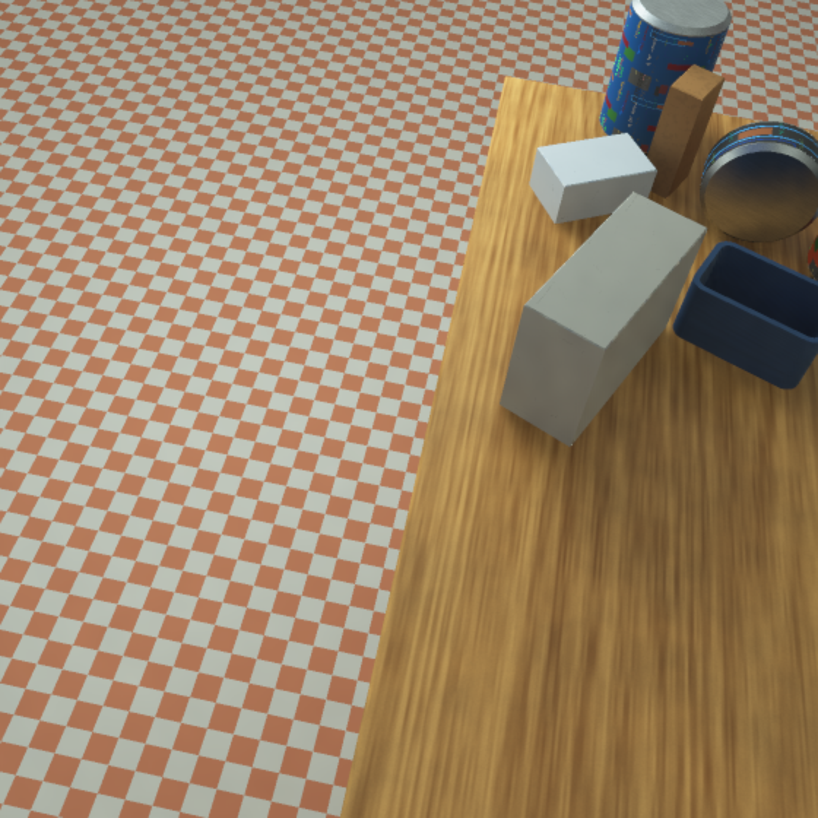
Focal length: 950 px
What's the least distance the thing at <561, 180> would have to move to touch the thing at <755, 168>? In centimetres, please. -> 3.2
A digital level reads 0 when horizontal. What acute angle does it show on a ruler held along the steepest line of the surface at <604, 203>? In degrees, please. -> 90
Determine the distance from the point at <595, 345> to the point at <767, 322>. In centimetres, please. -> 15.1
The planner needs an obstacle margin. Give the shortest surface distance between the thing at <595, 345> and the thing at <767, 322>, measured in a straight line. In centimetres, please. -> 0.5
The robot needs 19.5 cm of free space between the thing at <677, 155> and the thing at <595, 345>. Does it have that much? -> No.
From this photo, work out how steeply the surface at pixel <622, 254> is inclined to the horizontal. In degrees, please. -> 0
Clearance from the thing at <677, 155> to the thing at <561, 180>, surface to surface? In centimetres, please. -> 0.8
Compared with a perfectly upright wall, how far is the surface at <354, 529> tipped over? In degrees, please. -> 90
